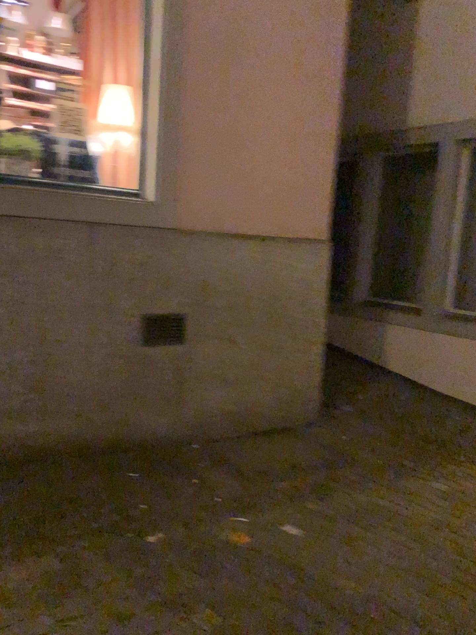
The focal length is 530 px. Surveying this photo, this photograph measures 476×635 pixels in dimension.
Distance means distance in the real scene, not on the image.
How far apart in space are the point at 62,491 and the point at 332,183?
8.79 feet

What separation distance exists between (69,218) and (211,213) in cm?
89

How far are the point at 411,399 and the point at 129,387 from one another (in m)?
2.78

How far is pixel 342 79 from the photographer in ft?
12.3

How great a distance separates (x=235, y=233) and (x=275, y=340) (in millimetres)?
803

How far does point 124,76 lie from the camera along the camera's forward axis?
11.0 feet

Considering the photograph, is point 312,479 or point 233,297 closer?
point 312,479

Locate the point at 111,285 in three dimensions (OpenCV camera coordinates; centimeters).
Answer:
(-73, -15, 306)

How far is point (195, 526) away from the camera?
8.14 feet

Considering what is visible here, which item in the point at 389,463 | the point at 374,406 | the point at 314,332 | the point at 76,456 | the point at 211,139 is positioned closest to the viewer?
the point at 76,456

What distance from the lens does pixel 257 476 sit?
314 cm

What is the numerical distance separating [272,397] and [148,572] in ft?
6.01

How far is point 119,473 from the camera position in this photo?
9.57ft

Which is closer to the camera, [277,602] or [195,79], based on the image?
[277,602]

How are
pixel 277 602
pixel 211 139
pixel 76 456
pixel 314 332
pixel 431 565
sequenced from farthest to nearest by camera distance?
pixel 314 332
pixel 211 139
pixel 76 456
pixel 431 565
pixel 277 602

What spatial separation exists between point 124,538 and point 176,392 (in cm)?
116

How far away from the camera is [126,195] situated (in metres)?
3.14

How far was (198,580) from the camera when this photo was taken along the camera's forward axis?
208cm

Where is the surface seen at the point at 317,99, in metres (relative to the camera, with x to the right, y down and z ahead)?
(0.56, -1.46, 3.66)

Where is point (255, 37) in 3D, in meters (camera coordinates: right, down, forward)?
(0.12, -1.73, 3.34)

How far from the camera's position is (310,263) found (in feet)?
12.4

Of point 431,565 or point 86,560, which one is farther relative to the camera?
point 431,565

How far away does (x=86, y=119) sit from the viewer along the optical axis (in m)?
3.13
